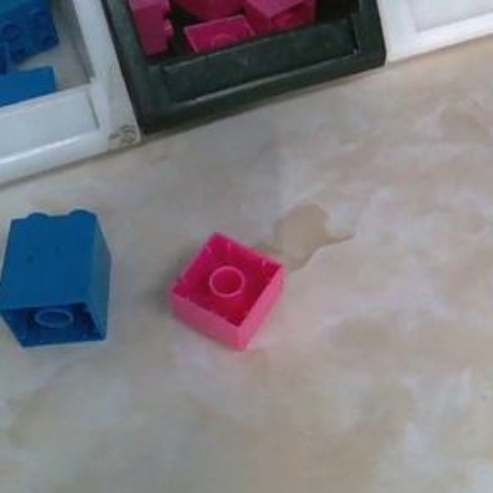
What's the minimum gripper opening that fits around the loose blue lego near <53, 277> in cm? 3.9
Distance of the black container near <258, 84> relative to the pink lego near <227, 290> in cm? 9.7
How far back from the lens is the black container near <258, 84> in cm? 30.2
What's the depth of the pink lego near <227, 290> in this frame in cm? 25.8
